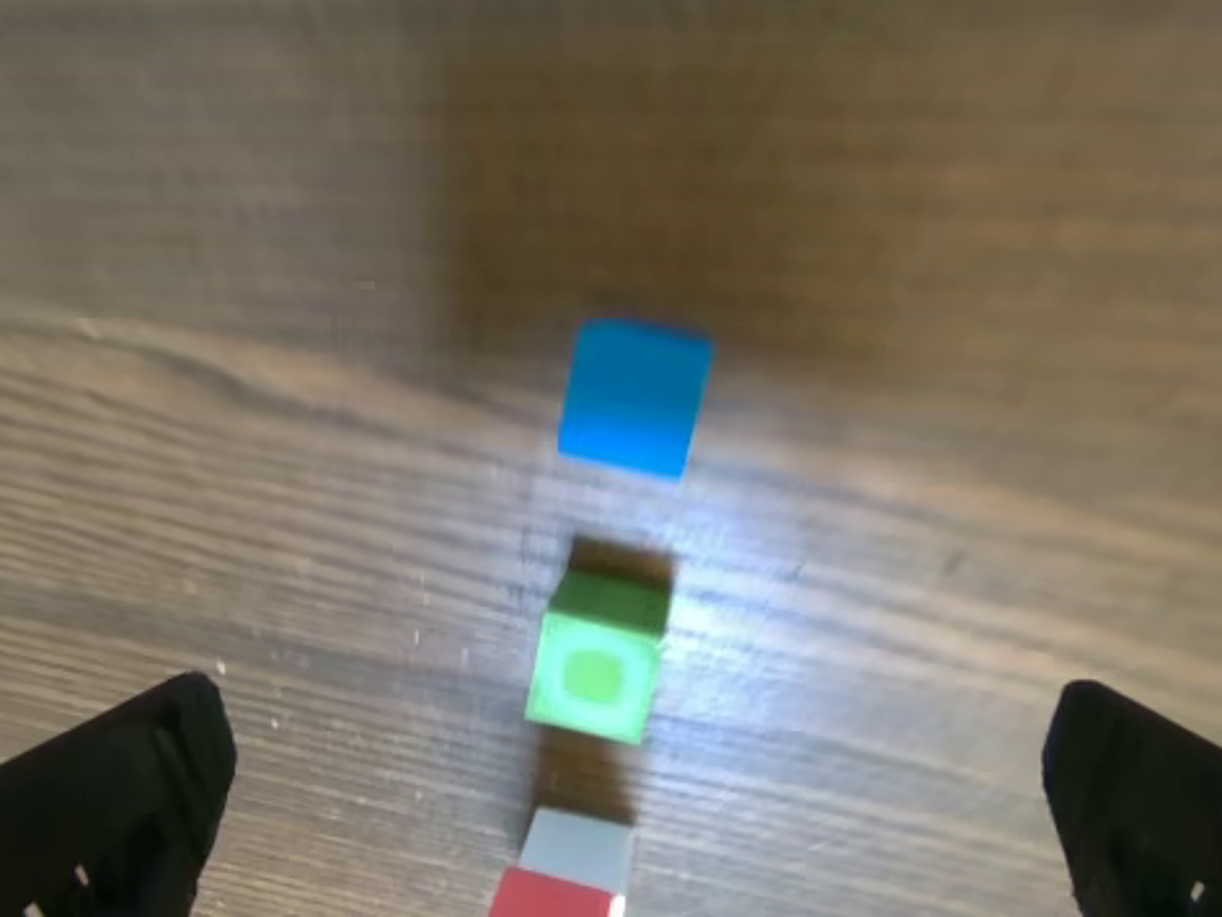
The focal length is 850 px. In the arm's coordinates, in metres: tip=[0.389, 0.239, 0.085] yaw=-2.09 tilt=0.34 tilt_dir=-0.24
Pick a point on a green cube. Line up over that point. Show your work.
Green cube: pixel (608, 610)
Going straight down, the gripper lands at: (684, 521)
Gap right in the picture ≈ -0.015 m
Gap up in the picture ≈ -0.016 m
Picture right, in the arm's axes = (cos(yaw), sin(yaw)) = (cos(-2.09), sin(-2.09)) = (-0.496, -0.868)
Picture up, in the arm's axes = (-sin(yaw), cos(yaw)) = (0.868, -0.496)
Move = gap right * picture right + gap up * picture up = -0.015 * (-0.496, -0.868) + (-0.016) * (0.868, -0.496) = (-0.006, 0.021) m
Target = tip + move = (0.389, 0.239) + (-0.006, 0.021) = (0.383, 0.260) m
Length of the move = sqrt((-0.006)^2 + 0.021^2) = 0.022 m
Lined up before moving (within 0.02 m)? 0.022 >= 0.02, so no
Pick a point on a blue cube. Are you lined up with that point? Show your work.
Blue cube: pixel (636, 360)
Going straight down, the gripper lands at: (684, 521)
Gap right in the picture ≈ -0.009 m
Gap up in the picture ≈ 0.038 m
Picture right, in the arm's axes = (cos(yaw), sin(yaw)) = (cos(-2.09), sin(-2.09)) = (-0.496, -0.868)
Picture up, in the arm's axes = (-sin(yaw), cos(yaw)) = (0.868, -0.496)
Move = gap right * picture right + gap up * picture up = -0.009 * (-0.496, -0.868) + 0.038 * (0.868, -0.496) = (0.037, -0.011) m
Target = tip + move = (0.389, 0.239) + (0.037, -0.011) = (0.426, 0.228) m
Length of the move = sqrt(0.037^2 + (-0.011)^2) = 0.039 m
Lined up (within 0.02 m)? 0.039 >= 0.02, so no
